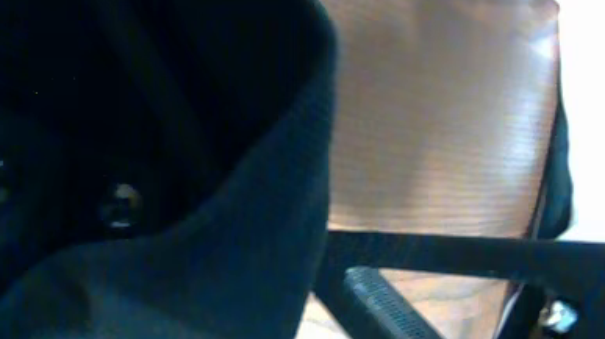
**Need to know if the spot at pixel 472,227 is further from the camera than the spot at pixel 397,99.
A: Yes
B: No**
A: Yes

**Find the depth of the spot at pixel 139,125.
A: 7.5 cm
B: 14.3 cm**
B: 14.3 cm

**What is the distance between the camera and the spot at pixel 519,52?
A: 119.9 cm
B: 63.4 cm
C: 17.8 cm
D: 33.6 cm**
D: 33.6 cm

